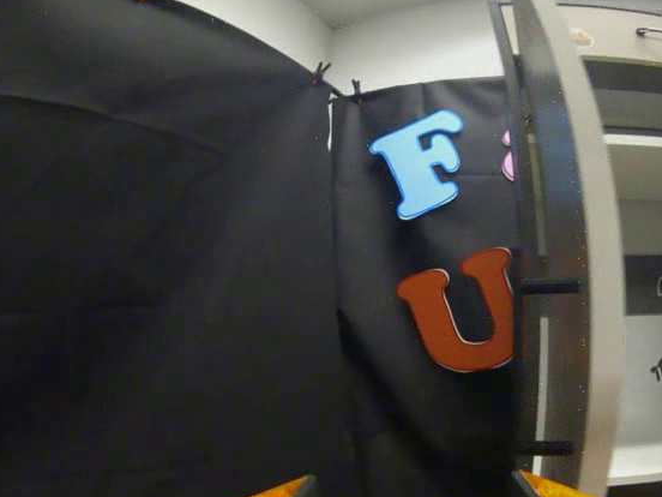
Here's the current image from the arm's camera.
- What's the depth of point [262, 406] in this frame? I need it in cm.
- Somewhere near 82.2 cm.
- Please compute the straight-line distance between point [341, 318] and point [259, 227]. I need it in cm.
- 39.0 cm
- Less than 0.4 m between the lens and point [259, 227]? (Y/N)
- N
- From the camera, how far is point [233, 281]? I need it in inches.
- About 32.6 in.
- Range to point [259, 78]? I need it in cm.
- Approximately 91.0 cm.
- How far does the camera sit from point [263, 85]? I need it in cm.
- Its depth is about 92.6 cm.
